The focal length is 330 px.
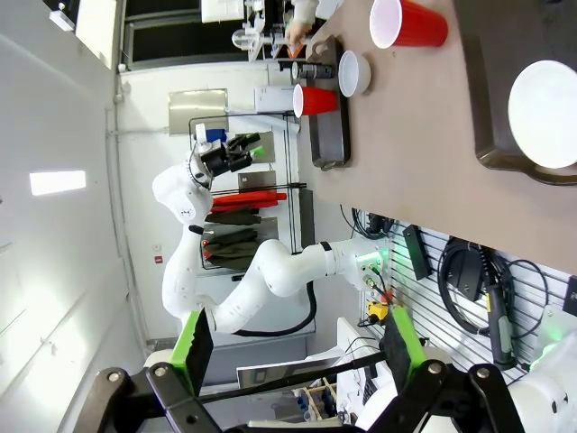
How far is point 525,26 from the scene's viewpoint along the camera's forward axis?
280 mm

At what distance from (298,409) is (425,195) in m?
2.898

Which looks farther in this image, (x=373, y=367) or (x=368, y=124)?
(x=373, y=367)

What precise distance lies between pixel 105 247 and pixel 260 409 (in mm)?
2339

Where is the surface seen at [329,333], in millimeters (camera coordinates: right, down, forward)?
(475, 1299, 3677)

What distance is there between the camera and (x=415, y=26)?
0.406 m

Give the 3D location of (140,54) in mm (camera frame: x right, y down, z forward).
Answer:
(-2271, -2561, 4175)

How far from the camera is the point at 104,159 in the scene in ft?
11.378

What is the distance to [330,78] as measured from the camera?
0.927 meters

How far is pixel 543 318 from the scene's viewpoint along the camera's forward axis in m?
0.444

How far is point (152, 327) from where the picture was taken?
4.061m

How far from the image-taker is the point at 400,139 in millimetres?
631

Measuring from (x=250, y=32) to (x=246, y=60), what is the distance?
140.3 centimetres

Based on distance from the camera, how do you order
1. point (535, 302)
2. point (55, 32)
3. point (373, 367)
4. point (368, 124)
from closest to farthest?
point (535, 302) → point (368, 124) → point (373, 367) → point (55, 32)

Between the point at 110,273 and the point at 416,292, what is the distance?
3.246m

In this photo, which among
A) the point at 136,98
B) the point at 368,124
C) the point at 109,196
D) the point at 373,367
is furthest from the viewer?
the point at 136,98

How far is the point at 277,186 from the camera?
4528 millimetres

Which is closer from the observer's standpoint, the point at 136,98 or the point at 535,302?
the point at 535,302

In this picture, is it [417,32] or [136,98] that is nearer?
[417,32]

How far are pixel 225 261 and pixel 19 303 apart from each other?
2.745 metres

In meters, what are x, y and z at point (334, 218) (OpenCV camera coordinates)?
(0.507, -0.043, 3.673)

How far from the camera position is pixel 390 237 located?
3.261 ft

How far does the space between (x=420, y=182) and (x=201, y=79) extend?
4417 mm
